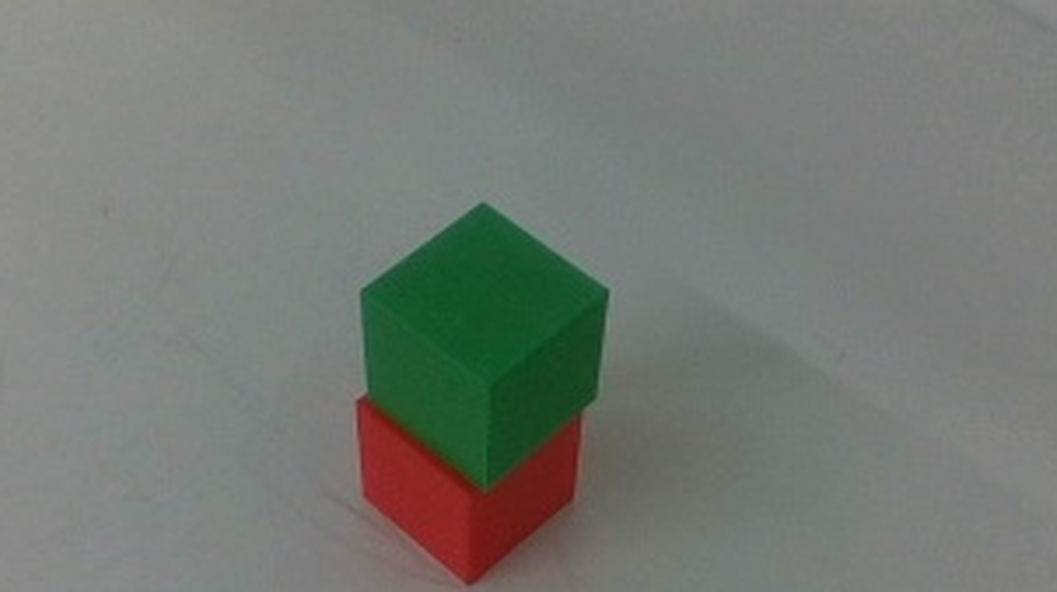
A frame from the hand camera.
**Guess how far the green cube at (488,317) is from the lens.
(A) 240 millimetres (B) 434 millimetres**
(B) 434 millimetres

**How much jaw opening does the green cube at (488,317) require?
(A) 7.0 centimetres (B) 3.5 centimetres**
(A) 7.0 centimetres

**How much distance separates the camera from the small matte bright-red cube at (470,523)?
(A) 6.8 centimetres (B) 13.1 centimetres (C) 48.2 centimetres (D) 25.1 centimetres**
(C) 48.2 centimetres

